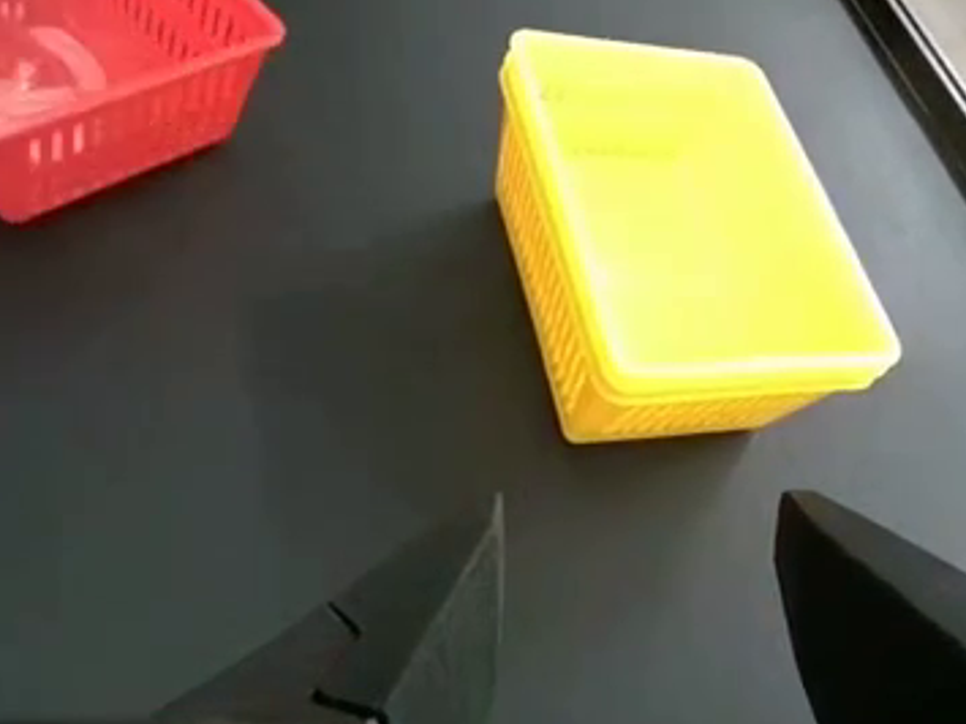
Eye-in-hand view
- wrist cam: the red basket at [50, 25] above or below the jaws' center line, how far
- up by 6.9 cm
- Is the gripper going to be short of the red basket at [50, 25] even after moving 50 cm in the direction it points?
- no
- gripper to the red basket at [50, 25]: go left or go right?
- left
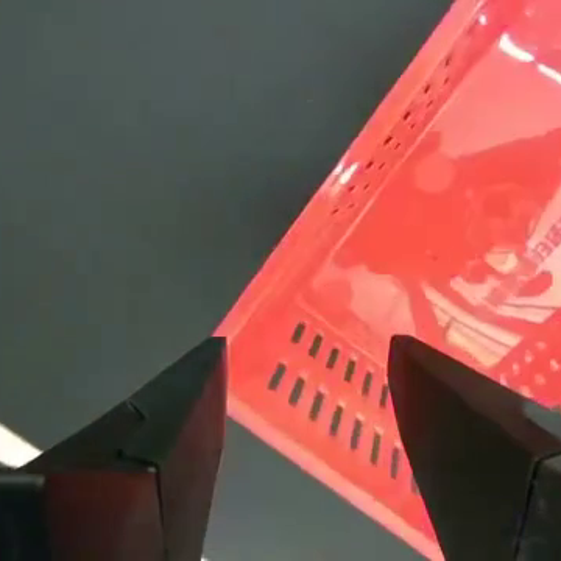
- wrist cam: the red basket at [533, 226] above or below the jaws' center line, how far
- up by 1.5 cm
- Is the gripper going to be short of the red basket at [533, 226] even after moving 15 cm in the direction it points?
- no
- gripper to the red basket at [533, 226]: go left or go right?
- right
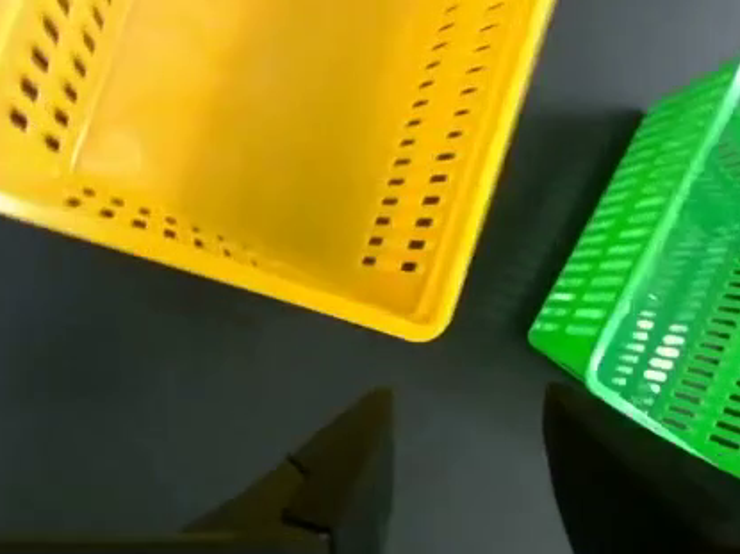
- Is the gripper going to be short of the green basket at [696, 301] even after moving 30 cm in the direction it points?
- no
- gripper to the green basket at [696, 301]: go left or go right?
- right
